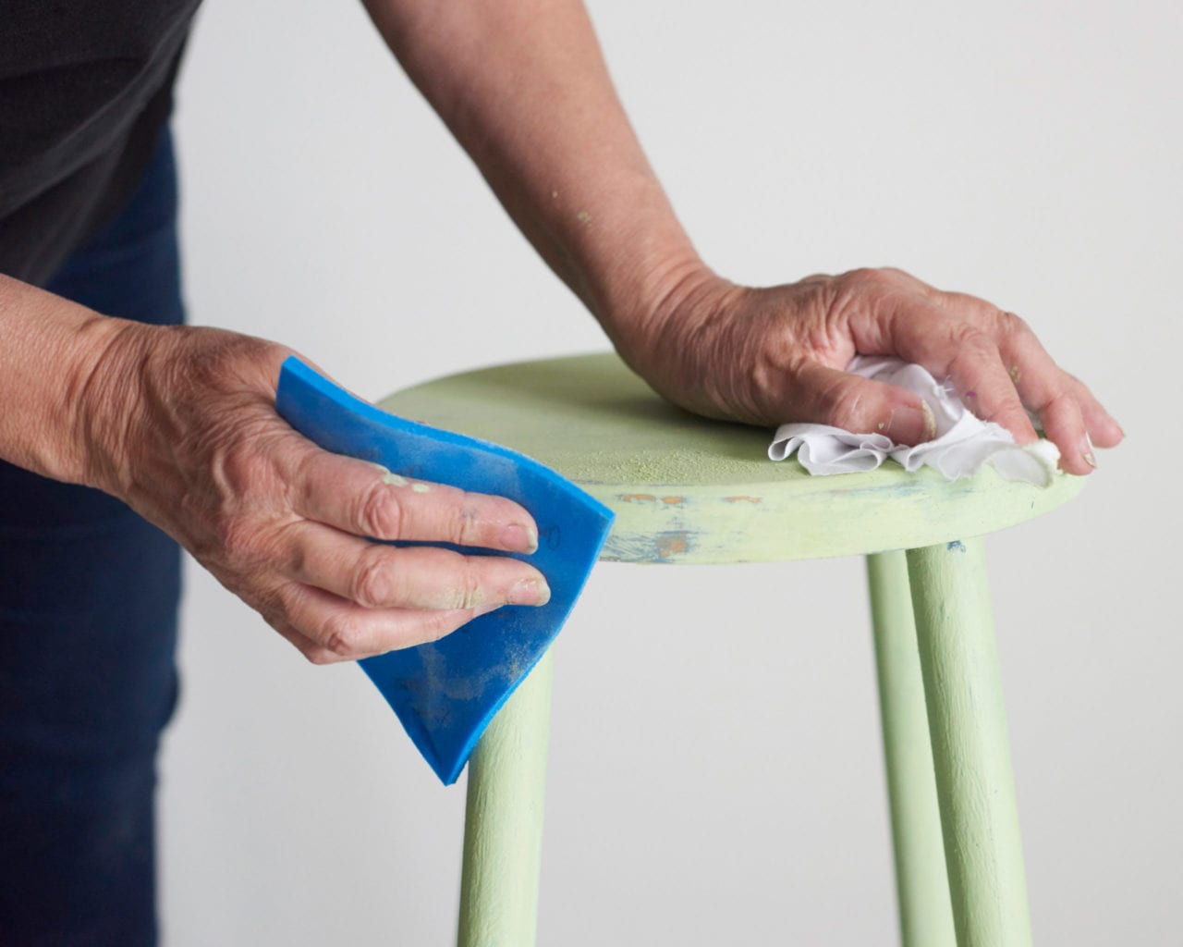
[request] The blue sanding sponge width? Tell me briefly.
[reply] The blue sanding sponge is approximately 129mm in width.
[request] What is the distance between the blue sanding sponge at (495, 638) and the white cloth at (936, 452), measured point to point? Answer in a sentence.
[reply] The Euclidean distance from the blue sanding sponge at (495, 638) to the white cloth at (936, 452) measures 164mm.
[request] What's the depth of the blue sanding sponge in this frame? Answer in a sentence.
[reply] In this image, the depth of the blue sanding sponge is roughly 696mm.
